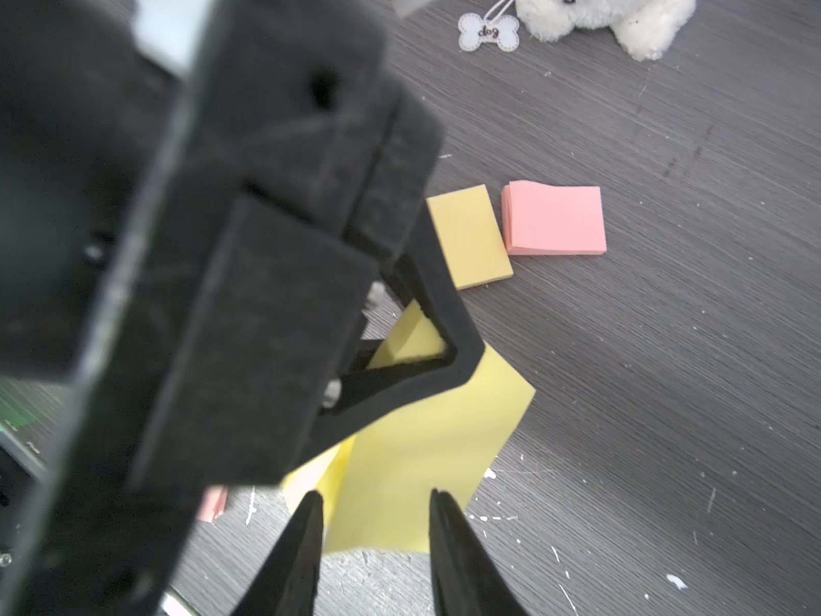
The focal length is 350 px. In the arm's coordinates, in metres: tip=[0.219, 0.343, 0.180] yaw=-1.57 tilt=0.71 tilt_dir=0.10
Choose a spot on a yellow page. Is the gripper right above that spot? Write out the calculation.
Yellow page: at (419, 458)
Where the gripper would land: (390, 487)
Offset right in the image ≈ 0.010 m
Offset up in the image ≈ 0.008 m
Image right, in the arm's axes = (cos(yaw), sin(yaw)) = (cos(-1.57), sin(-1.57)) = (0.001, -1.000)
Image up, in the arm's axes = (-sin(yaw), cos(yaw)) = (1.000, 0.001)
Move = offset right · image right + offset up · image up = 0.010 · (0.001, -1.000) + 0.008 · (1.000, 0.001) = (0.008, -0.010) m
Goal = tip + move = (0.219, 0.343) + (0.008, -0.010) = (0.227, 0.333) m
Length of the move = √(0.008² + (-0.010)²) = 0.013 m
Lined up (within 0.02 m)? 0.013 < 0.02, so yes
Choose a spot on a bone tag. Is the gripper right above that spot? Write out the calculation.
Bone tag: at (489, 33)
Where the gripper would land: (390, 487)
Offset right in the image ≈ 0.080 m
Offset up in the image ≈ 0.332 m
Image right, in the arm's axes = (cos(yaw), sin(yaw)) = (cos(-1.57), sin(-1.57)) = (0.001, -1.000)
Image up, in the arm's axes = (-sin(yaw), cos(yaw)) = (1.000, 0.001)
Move = offset right · image right + offset up · image up = 0.080 · (0.001, -1.000) + 0.332 · (1.000, 0.001) = (0.332, -0.080) m
Goal = tip + move = (0.219, 0.343) + (0.332, -0.080) = (0.551, 0.263) m
Length of the move = √(0.332² + (-0.080)²) = 0.342 m
Lined up (within 0.02 m)? 0.342 ≥ 0.02, so no
